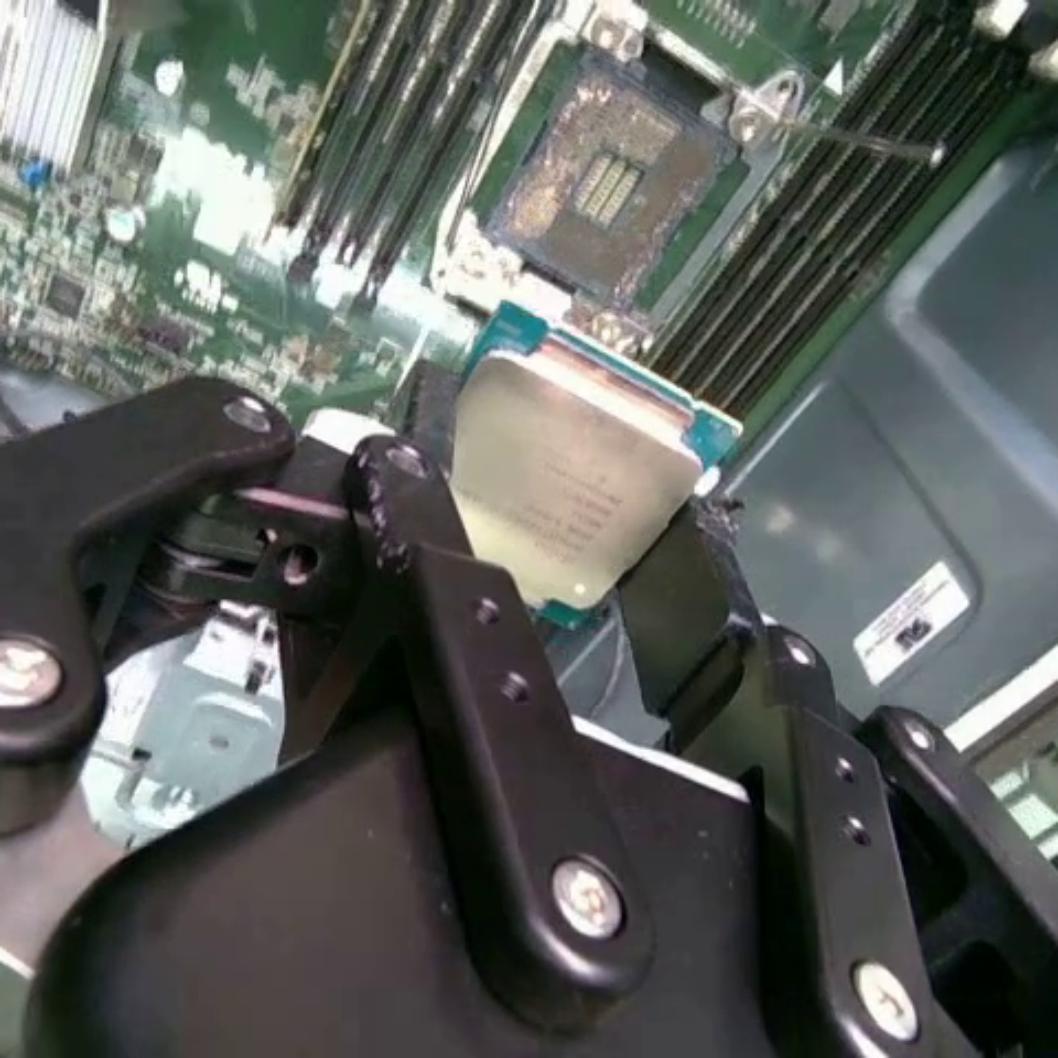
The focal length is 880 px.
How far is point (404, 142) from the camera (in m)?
0.25
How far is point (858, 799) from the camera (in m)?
0.09
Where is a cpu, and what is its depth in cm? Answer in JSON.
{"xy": [578, 497], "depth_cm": 14.8}
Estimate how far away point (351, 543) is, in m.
0.11
